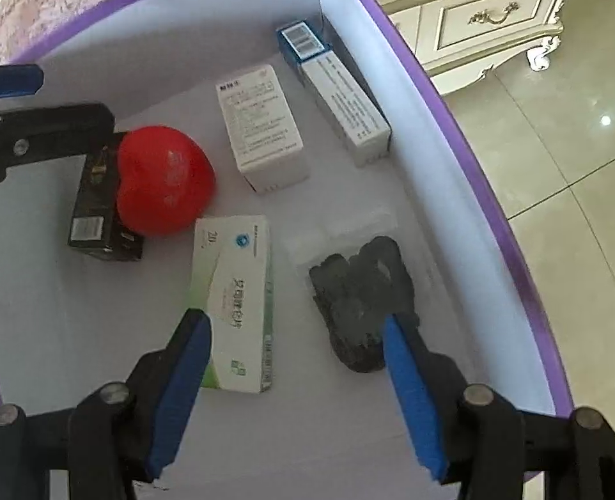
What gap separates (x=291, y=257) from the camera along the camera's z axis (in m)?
0.240

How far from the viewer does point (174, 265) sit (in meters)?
0.250

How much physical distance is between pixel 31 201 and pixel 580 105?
4.291 ft

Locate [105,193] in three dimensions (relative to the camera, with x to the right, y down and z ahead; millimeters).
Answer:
(-130, -35, 228)

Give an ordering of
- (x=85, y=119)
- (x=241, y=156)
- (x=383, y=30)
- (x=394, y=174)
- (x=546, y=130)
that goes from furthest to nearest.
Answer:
(x=546, y=130)
(x=394, y=174)
(x=241, y=156)
(x=383, y=30)
(x=85, y=119)

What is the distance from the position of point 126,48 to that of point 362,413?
27.7 cm

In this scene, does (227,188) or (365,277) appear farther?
(227,188)

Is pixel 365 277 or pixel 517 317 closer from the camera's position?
pixel 517 317

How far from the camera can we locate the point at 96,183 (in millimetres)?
231

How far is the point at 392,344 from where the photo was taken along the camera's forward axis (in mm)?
110

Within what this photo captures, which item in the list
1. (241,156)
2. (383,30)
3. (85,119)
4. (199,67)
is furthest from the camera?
(199,67)

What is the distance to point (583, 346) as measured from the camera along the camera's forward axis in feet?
2.612

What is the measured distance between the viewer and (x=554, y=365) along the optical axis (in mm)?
111

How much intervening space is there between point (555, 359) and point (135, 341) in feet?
0.782

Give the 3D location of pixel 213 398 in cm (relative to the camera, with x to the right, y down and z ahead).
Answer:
(-5.7, 9.3, 22.7)

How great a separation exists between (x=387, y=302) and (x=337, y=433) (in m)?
0.083

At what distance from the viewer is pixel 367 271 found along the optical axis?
221 millimetres

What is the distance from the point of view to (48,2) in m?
0.380

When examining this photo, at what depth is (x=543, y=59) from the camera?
0.913 m

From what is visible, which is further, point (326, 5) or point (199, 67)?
point (199, 67)

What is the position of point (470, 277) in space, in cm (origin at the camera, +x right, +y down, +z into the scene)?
(7.7, 1.4, 17.6)

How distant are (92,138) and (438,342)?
0.661 ft

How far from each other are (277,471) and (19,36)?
0.592 m
